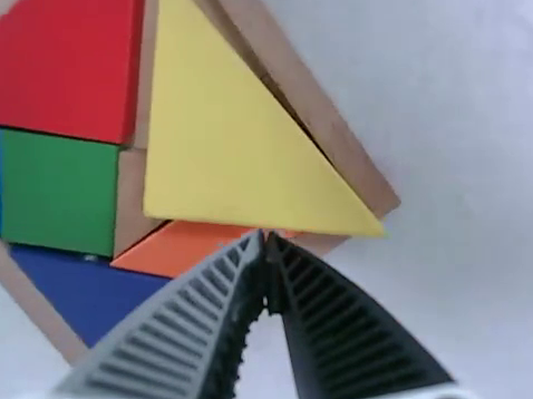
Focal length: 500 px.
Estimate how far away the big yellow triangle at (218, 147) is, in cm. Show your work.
Real size ≈ 5.2 cm
Endpoints: (144, 211), (276, 99)
Apparent size = sqrt((276 - 144)^2 + (211 - 99)^2) = 173 px
Depth = focal length * real size / apparent size = 500 * 5.2 / 173 = 15.0 cm
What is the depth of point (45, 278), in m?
0.160
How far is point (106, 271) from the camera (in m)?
0.157
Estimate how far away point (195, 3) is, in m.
0.145
